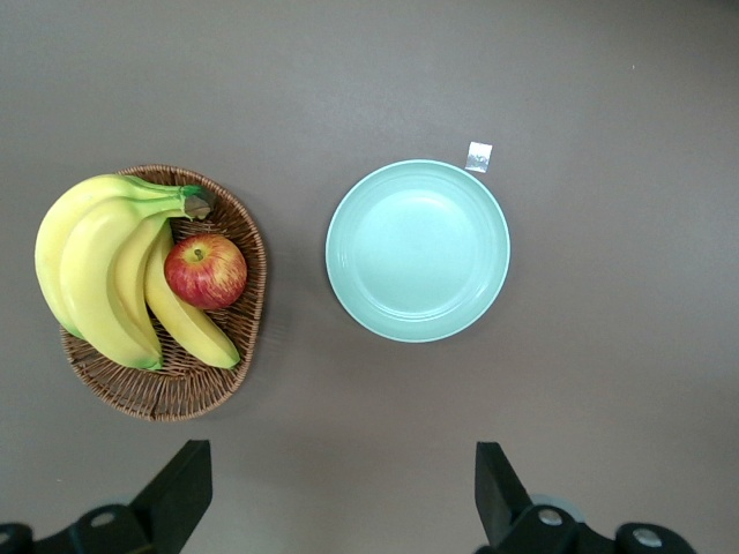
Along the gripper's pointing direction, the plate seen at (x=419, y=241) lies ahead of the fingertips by 0.341 m.
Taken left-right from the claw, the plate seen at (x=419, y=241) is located 0.061 m to the right.
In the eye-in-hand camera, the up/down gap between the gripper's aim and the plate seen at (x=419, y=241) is 0.077 m up.
